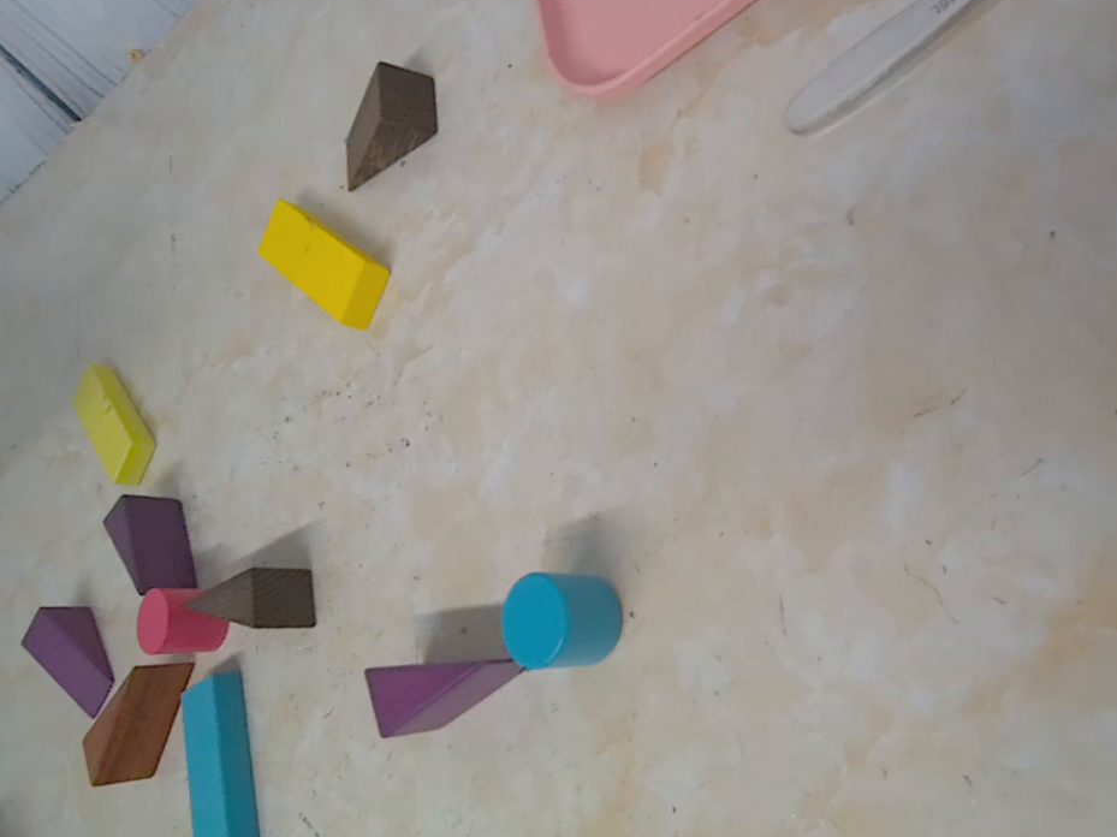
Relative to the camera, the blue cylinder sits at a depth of 10.0 inches.
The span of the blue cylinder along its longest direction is 1.5 inches.
